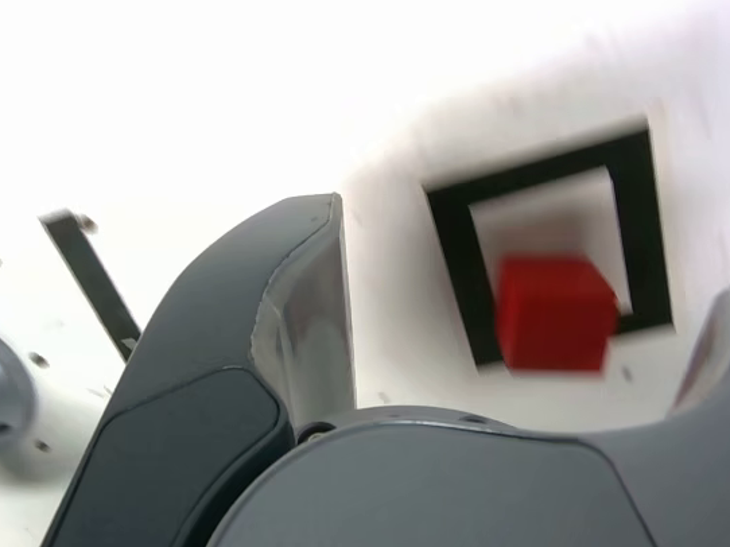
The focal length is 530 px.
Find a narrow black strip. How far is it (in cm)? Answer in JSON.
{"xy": [61, 224], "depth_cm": 26.9}
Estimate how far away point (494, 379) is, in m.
0.278
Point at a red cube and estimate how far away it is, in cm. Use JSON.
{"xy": [558, 311], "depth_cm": 21.4}
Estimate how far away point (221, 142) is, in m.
0.242
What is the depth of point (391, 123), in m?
0.231
